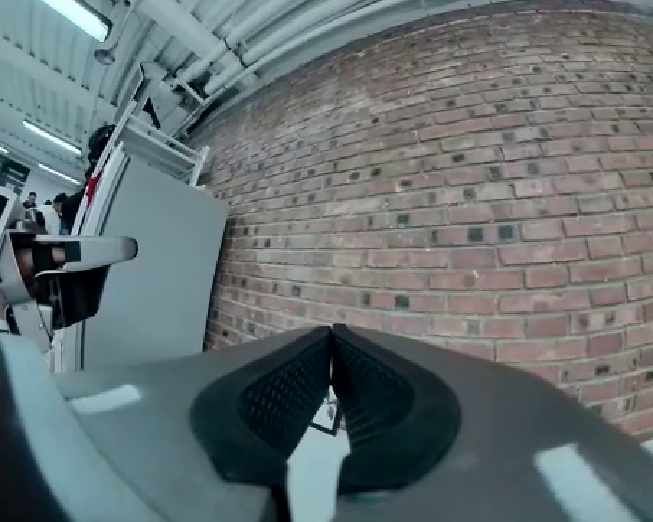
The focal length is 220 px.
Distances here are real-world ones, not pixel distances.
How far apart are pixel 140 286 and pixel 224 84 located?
4.898 ft

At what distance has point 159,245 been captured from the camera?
716mm

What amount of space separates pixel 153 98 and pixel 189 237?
5.783 feet

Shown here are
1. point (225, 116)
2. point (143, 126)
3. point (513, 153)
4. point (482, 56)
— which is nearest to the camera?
point (513, 153)

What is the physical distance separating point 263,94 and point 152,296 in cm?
144.7

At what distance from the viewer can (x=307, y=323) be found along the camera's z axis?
0.732 meters

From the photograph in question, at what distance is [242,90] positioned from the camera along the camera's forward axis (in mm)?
1456

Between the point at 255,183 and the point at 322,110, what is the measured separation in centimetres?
49.8

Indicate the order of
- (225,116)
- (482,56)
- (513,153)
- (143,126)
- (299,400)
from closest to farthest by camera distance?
(299,400) → (513,153) → (482,56) → (143,126) → (225,116)

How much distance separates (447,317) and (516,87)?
0.800 meters

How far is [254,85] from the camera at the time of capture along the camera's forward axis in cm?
136.4

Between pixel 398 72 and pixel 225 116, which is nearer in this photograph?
pixel 398 72

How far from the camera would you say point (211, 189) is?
4.192 feet

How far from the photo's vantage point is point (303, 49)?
998 millimetres

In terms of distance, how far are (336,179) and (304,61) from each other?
3.559 feet

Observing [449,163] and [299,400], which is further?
[449,163]

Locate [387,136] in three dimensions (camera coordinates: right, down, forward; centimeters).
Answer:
(22.2, -44.5, 68.2)

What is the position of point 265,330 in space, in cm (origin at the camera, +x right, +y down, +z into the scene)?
(-22.8, 27.0, 82.1)

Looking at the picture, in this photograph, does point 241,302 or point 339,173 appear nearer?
point 339,173

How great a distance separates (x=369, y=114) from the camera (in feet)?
2.413

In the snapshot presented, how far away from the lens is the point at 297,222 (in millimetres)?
829

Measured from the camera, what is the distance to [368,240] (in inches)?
26.27

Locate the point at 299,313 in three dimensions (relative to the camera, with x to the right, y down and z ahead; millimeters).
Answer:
(-94, 183, 757)
